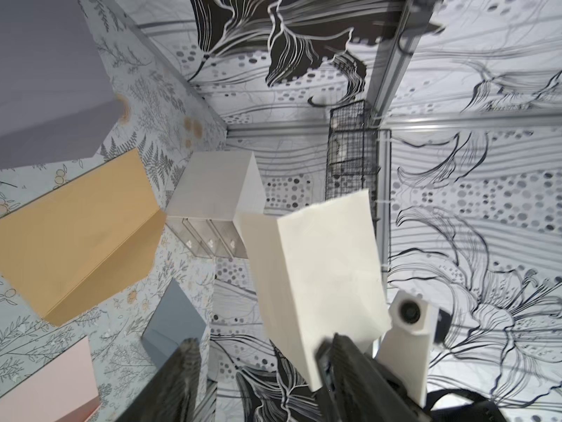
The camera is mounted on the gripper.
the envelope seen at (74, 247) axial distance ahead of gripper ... 18.6 cm
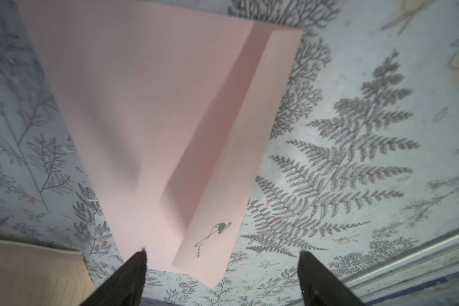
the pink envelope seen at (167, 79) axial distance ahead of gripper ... 2.6 cm
